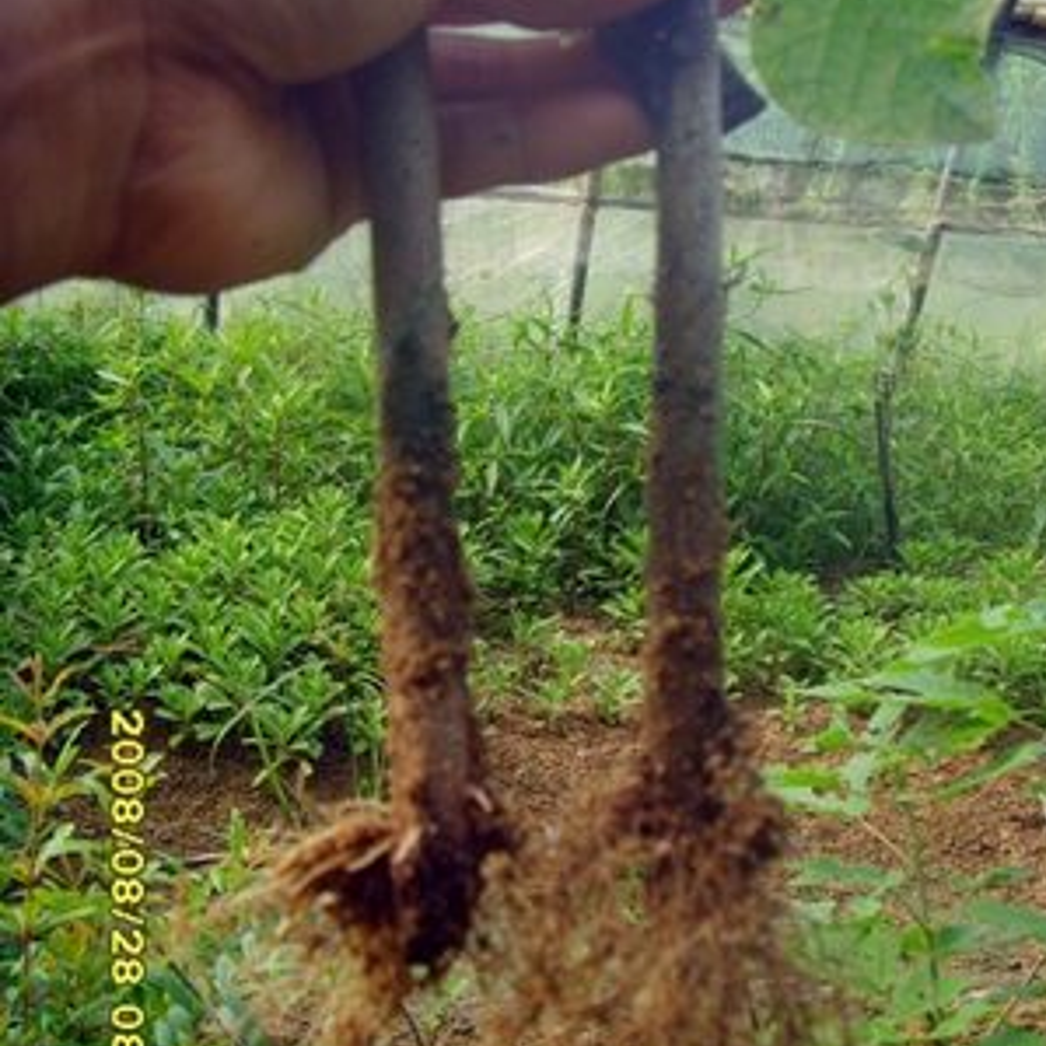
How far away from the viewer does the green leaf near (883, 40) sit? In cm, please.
approx. 52.3 cm
